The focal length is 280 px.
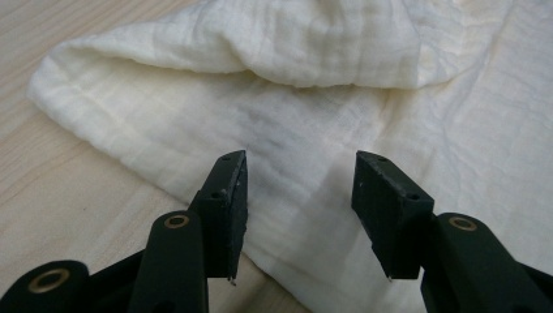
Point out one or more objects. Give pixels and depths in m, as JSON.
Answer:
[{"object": "cloth", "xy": [313, 131], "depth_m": 0.126}]

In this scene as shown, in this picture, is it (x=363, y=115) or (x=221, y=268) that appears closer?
(x=221, y=268)

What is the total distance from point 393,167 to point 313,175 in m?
0.04

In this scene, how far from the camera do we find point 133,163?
11.8cm

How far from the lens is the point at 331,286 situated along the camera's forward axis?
0.10m

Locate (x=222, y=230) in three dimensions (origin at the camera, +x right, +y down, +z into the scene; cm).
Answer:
(-1.3, 1.8, 7.0)

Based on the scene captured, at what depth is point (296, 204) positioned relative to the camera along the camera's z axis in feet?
0.37

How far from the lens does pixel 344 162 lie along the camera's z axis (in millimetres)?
121

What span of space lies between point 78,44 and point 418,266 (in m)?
0.14

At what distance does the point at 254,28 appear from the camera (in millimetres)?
125

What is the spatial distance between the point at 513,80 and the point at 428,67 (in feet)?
0.15

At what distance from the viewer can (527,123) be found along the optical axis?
0.431 feet

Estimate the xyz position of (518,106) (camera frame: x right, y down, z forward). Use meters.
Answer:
(0.116, -0.024, 0.135)

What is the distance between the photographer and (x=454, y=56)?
145 millimetres

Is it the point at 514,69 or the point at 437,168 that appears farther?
the point at 514,69

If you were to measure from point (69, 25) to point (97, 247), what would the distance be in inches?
4.57

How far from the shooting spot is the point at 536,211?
115mm

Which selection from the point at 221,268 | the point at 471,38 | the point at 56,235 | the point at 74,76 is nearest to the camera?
the point at 221,268
